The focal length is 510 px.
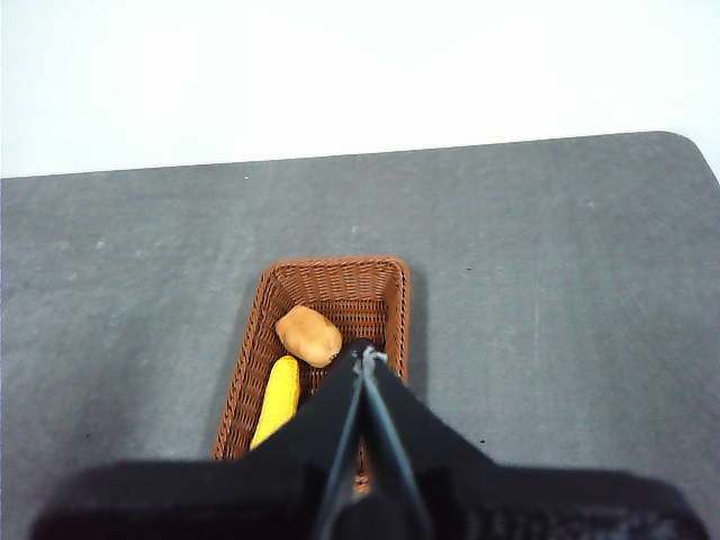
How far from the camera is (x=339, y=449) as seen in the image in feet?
0.275

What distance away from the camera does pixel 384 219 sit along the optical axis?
782 mm

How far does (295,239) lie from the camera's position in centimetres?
77.7

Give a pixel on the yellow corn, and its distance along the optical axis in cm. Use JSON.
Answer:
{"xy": [276, 401], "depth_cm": 54.6}

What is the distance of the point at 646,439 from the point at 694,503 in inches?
2.72

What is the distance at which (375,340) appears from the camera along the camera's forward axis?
636 millimetres

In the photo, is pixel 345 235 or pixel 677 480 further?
pixel 345 235

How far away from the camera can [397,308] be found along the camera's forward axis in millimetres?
609

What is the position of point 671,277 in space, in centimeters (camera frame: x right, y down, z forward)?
(38.4, 1.1, 64.9)

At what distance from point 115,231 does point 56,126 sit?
0.237 metres

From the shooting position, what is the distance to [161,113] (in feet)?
2.845

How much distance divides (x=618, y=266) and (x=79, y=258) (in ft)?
2.615

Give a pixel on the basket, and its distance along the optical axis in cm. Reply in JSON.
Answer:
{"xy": [339, 269], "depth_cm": 65.2}

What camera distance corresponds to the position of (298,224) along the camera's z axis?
0.796 meters

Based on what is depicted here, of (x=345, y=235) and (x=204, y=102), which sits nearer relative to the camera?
(x=345, y=235)

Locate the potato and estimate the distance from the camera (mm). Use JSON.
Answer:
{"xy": [309, 333], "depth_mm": 576}

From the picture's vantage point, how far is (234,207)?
33.13 inches

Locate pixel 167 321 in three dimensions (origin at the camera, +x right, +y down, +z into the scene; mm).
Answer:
(-279, 73, 703)

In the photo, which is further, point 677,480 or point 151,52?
point 151,52

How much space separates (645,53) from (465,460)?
0.841 metres
